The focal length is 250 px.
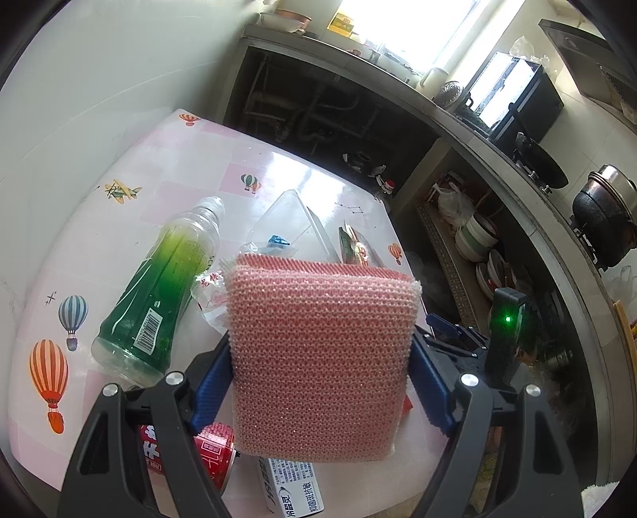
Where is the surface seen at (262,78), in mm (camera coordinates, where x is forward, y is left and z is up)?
(1113, 339, 1136)

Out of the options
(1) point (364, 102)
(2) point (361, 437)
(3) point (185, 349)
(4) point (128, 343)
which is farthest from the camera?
(1) point (364, 102)

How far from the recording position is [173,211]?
0.962ft

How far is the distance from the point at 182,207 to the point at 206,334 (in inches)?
7.59

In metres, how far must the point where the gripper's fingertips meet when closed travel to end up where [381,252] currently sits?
0.337

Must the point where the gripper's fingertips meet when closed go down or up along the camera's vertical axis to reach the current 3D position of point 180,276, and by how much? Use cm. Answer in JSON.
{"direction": "up", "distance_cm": 2.7}

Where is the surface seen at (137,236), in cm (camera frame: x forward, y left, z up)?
(24.6, 22.9, 4.1)

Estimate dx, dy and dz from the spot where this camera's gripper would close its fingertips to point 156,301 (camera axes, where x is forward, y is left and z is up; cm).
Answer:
(3.3, 13.0, 0.9)

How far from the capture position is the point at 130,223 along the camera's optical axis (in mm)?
249

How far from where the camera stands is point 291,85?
3.765 feet

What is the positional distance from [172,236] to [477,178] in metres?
1.230

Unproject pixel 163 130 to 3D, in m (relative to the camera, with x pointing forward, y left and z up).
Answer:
(0.392, 0.340, 0.303)

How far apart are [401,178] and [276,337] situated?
1330 millimetres

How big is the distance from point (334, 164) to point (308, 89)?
497mm

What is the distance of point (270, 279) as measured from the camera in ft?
0.314

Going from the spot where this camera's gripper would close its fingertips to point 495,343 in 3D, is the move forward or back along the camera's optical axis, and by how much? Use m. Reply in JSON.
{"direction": "forward", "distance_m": 0.050}

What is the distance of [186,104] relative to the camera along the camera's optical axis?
0.550 meters

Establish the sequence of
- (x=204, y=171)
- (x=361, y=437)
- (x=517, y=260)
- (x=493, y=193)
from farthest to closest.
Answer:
(x=493, y=193) > (x=517, y=260) > (x=204, y=171) > (x=361, y=437)

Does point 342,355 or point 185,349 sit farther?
point 185,349

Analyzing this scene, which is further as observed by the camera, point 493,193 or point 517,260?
point 493,193

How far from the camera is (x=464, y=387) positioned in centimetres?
6.6

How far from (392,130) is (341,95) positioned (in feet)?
1.214

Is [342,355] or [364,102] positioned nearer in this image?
[342,355]

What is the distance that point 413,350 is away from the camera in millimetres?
96

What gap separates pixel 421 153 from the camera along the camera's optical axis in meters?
1.192

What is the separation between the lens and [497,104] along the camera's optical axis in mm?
1131

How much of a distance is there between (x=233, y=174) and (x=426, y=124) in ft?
3.522
